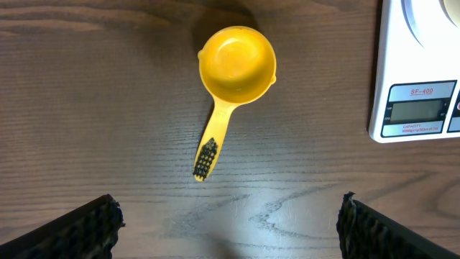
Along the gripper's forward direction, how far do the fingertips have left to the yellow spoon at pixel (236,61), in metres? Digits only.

0.155

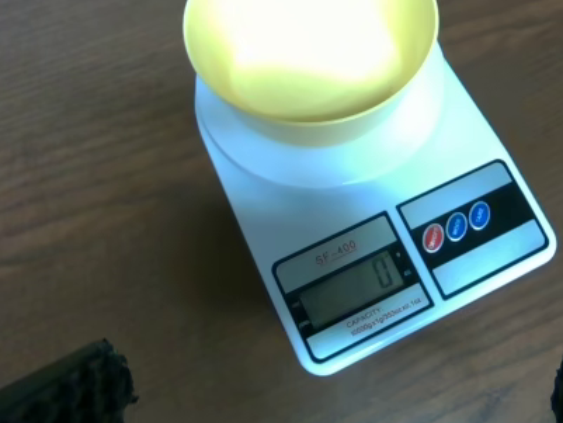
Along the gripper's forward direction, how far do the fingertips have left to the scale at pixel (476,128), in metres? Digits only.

0.187

